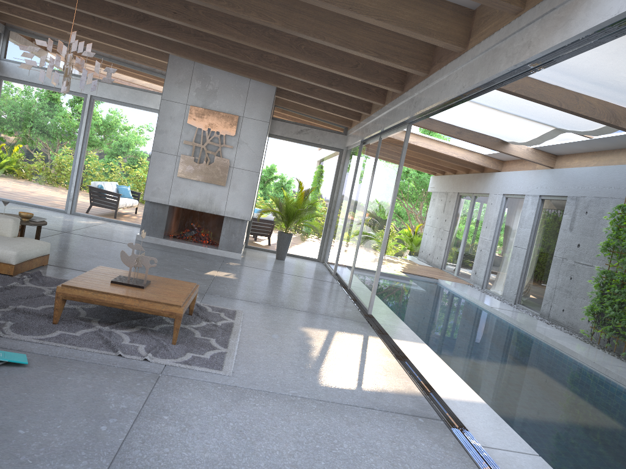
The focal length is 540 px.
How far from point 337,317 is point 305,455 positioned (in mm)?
3903

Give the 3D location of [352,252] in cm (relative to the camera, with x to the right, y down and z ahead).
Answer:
(71, 33, 981)

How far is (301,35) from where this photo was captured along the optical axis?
620 cm

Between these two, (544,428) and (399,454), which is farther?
(544,428)

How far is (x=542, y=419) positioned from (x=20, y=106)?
39.0 ft

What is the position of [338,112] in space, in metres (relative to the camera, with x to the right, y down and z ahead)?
(0.51, -2.44, 10.83)

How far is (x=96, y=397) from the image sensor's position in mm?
3339

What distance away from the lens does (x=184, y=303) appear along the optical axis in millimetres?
4768

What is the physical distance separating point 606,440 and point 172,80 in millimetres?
8762

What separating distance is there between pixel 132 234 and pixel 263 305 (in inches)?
202

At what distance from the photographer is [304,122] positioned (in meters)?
12.5

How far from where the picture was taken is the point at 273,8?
6099 mm

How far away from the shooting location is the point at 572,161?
11024mm

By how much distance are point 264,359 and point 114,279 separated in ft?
5.12

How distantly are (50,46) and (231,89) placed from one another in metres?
5.68

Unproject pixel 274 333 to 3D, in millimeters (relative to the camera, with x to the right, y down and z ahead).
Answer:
(-400, 1033, 5674)

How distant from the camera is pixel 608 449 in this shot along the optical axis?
443cm

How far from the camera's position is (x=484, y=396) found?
5194 millimetres

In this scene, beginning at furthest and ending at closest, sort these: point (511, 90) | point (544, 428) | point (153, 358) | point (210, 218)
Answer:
point (210, 218) > point (511, 90) > point (544, 428) > point (153, 358)

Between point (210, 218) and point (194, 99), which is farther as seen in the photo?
point (210, 218)

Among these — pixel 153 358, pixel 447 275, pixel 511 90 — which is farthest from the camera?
pixel 447 275

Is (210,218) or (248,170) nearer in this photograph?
(248,170)

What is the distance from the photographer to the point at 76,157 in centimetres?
1204
